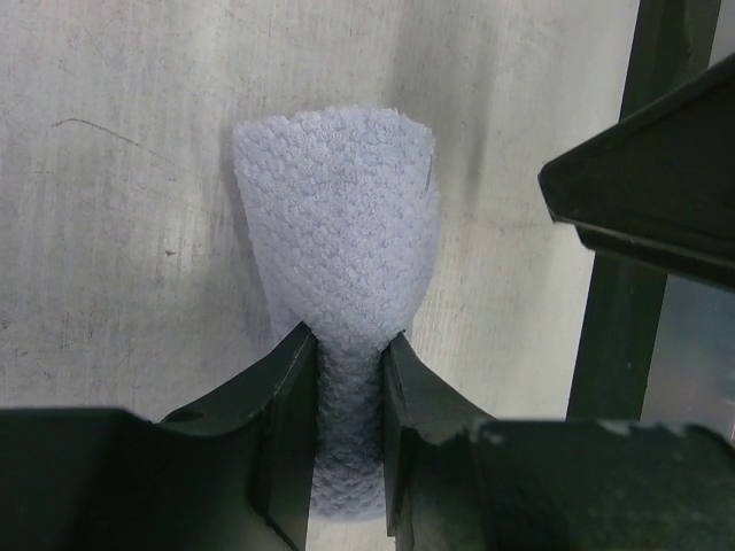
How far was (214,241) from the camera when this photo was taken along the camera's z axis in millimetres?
143

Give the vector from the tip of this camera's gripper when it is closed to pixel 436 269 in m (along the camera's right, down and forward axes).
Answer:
(0.038, -0.022, 0.057)

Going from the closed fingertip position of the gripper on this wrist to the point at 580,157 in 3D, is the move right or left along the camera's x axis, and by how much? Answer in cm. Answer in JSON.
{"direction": "right", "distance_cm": 5.4}

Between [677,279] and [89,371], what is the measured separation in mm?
451

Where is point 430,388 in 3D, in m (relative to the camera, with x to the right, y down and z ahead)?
(0.013, 0.021, 0.089)

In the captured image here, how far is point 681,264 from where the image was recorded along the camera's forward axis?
14.5cm

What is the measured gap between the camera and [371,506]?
0.14m

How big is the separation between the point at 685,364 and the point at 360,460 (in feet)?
1.50

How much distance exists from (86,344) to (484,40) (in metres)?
0.20

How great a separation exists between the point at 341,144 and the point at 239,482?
0.08 meters

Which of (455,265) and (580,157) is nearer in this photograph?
(580,157)

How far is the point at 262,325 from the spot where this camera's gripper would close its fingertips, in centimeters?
3.2

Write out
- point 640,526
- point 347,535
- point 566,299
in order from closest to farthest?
point 640,526 < point 347,535 < point 566,299

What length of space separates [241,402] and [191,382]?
74 millimetres

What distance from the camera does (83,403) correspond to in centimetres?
12.7

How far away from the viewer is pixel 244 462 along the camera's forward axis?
6.2 cm

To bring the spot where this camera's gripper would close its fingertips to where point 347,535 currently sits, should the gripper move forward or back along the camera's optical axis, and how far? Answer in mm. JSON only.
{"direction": "forward", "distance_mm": 49}

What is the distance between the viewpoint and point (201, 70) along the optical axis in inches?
5.21

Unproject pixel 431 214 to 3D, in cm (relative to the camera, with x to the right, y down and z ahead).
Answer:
(1.9, -1.9, 13.2)

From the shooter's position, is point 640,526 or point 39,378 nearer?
point 640,526

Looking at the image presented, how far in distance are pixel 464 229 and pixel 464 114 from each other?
5.2 cm

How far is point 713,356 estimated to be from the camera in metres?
0.51

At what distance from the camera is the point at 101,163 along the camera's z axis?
4.75 inches

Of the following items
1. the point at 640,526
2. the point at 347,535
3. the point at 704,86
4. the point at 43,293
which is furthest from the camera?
the point at 347,535

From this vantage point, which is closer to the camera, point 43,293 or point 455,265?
point 43,293

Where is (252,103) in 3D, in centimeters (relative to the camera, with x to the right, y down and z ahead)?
(-3.6, -5.6, 14.3)

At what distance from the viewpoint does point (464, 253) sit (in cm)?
21.7
